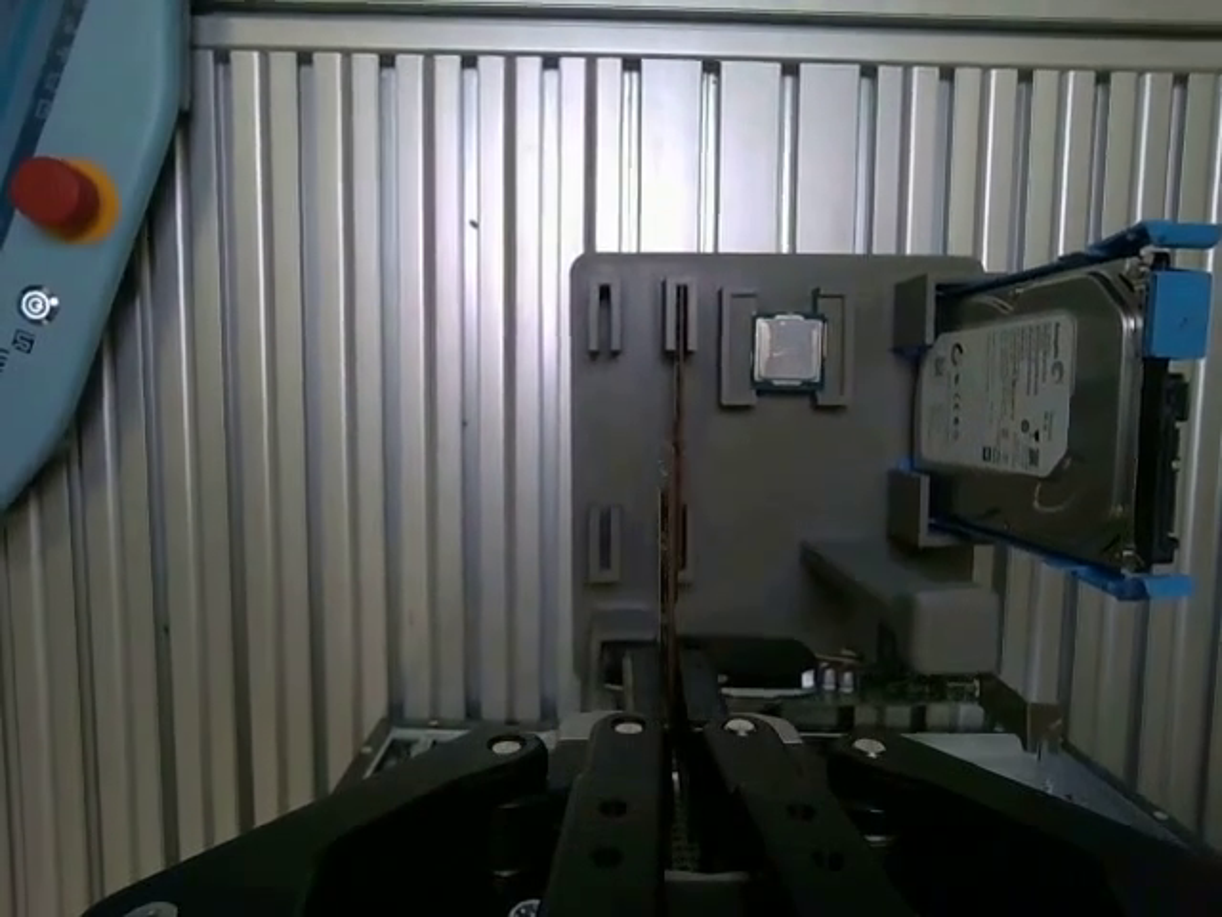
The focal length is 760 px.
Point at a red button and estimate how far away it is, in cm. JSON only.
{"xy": [52, 191], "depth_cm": 31.4}
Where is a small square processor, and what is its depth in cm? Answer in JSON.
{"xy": [789, 352], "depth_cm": 36.1}
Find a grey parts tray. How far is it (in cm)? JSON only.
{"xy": [766, 516], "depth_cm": 37.9}
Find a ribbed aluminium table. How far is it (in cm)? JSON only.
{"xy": [384, 384], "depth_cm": 37.6}
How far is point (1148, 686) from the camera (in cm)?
40.3
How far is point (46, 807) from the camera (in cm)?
39.1
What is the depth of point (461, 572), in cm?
38.5
